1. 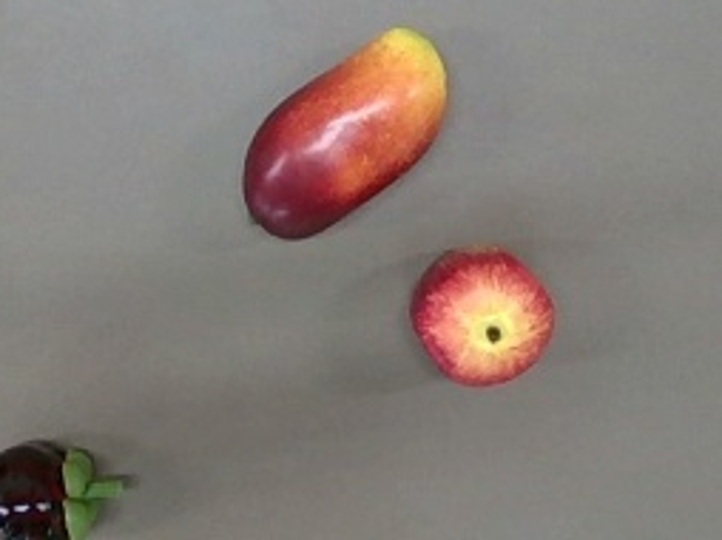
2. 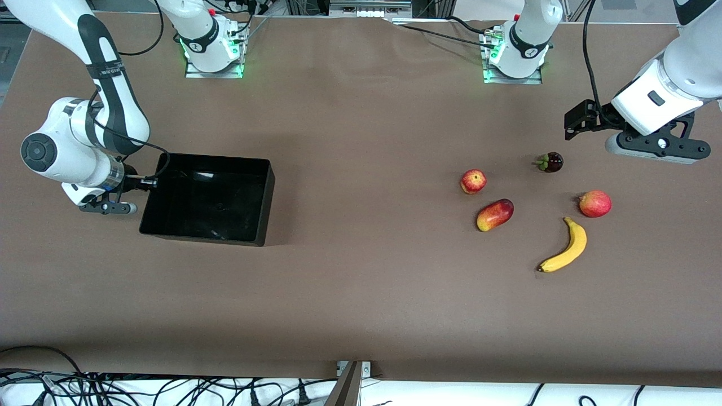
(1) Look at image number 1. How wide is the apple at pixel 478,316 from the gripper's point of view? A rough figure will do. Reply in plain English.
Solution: The apple at pixel 478,316: about 7 cm.
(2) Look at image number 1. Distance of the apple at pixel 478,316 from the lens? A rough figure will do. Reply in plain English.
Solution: Depth: 54 cm.
